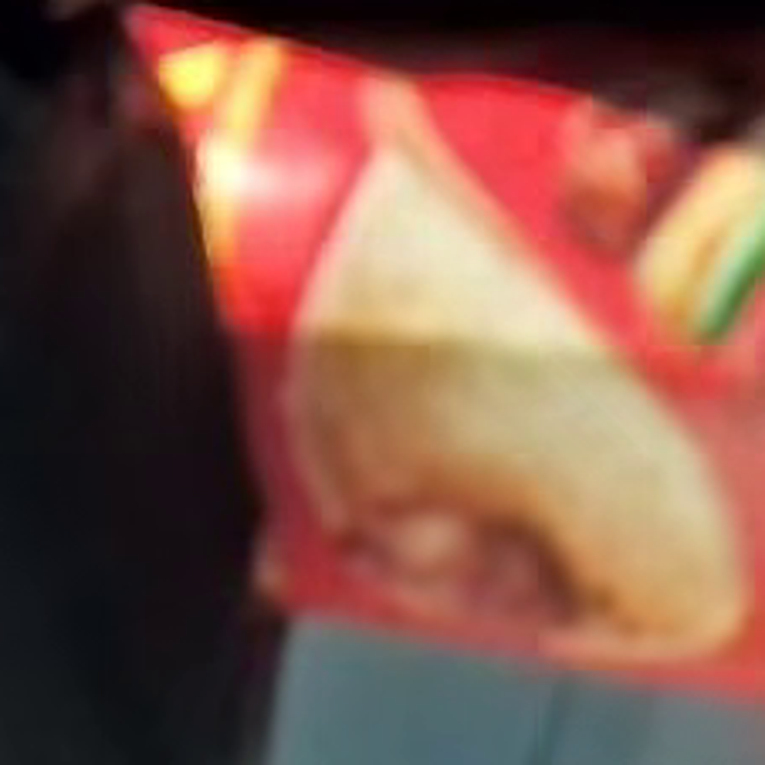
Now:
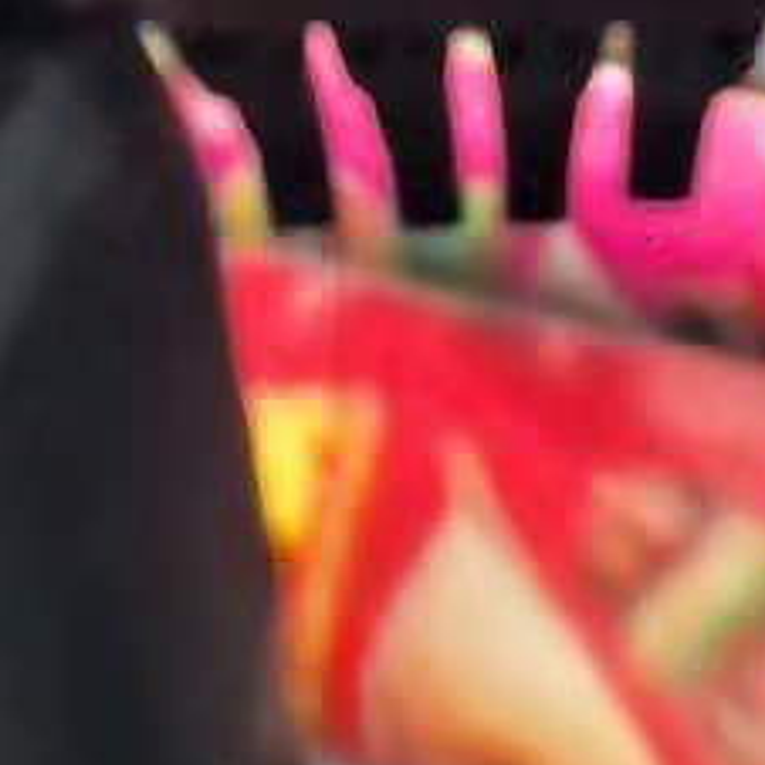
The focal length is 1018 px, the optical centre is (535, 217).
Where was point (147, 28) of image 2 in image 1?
on the gripper
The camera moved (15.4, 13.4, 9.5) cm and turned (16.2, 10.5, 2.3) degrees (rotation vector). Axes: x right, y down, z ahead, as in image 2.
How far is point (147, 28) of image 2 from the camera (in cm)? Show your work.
In image 1: it moves with the camera, so can't triangulate
Estimated depth ≈ 6.9 cm
